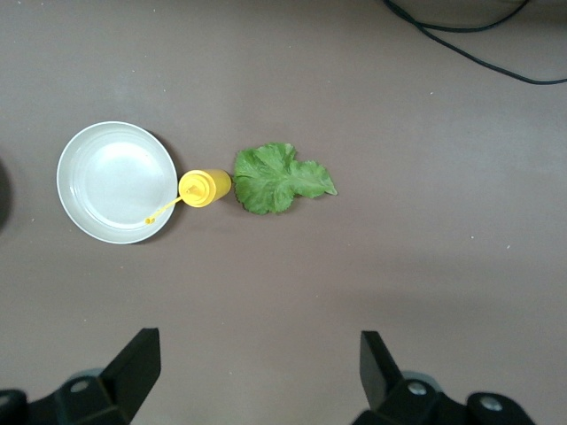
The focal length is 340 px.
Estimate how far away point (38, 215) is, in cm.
58.7
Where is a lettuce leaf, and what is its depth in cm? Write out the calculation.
Position in the image: (270, 177)
Endpoints: (235, 190), (317, 163)
Apparent span = √((317 − 235)² + (190 − 163)²) = 86 px
Physical span ≈ 14.2 cm
Depth = focal length × physical span ÷ apparent span = 340 × 14.2 ÷ 86 = 56.1 cm
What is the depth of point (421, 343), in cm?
60.4
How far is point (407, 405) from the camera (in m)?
0.097
